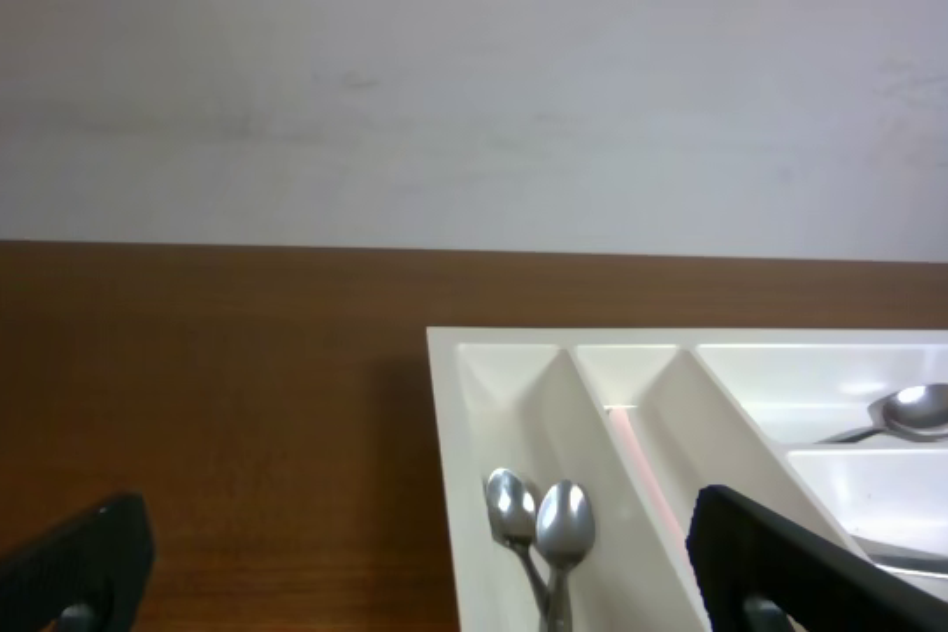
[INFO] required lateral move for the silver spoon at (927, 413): Right.
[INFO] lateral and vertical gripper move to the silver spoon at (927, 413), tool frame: Right 0.337 metres; down 0.152 metres.
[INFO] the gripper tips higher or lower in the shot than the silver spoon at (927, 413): Lower.
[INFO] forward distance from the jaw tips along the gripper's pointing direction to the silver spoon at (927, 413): 0.241 metres.
